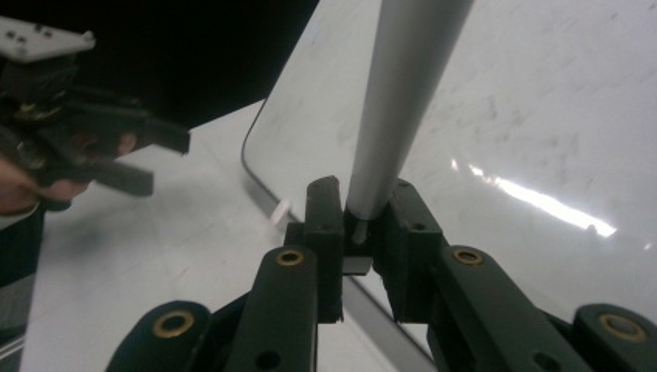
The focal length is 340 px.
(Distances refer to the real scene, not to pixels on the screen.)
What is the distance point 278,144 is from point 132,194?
12.4cm

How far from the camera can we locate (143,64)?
1.586ft

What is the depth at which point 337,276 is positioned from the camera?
7.8 centimetres

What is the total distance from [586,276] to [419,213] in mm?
93

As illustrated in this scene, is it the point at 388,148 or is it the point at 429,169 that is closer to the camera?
the point at 388,148

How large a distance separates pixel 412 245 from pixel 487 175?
11.1cm

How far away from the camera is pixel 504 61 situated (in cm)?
17.7

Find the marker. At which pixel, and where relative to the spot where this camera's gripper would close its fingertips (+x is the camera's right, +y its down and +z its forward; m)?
[403,86], offset (0.003, -0.022, -0.061)

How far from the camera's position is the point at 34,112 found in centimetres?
24.7

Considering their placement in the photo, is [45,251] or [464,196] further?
[45,251]

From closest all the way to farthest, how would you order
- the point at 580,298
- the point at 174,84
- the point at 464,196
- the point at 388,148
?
the point at 388,148, the point at 580,298, the point at 464,196, the point at 174,84

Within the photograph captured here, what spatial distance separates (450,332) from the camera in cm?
6.9

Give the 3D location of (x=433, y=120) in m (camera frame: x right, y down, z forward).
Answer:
(0.062, -0.038, 0.198)

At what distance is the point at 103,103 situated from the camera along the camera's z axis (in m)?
0.288

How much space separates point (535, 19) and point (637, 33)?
0.045 meters

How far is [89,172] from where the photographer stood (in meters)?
0.238

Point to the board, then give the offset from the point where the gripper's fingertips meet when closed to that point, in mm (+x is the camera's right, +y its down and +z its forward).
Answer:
(543,117), offset (92, -39, 44)

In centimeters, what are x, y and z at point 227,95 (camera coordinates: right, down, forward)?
(-15.9, -14.3, 53.2)

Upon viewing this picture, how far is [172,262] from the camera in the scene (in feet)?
0.960
